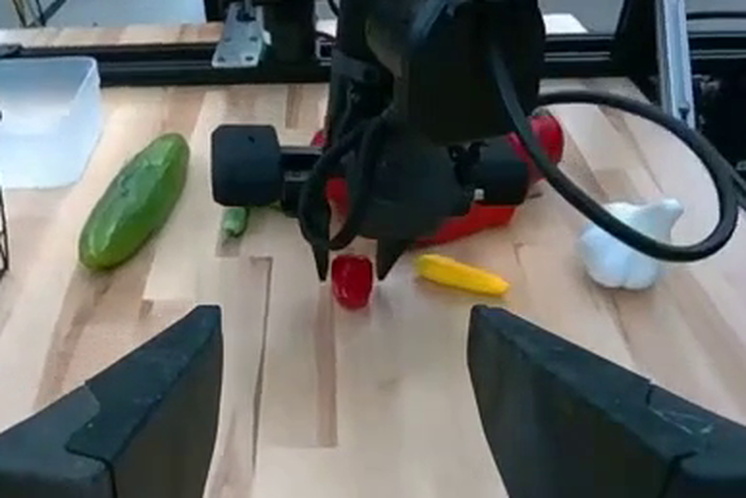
end effector tip to the white toy garlic bulb @ [621, 267] distance	35.9 centimetres
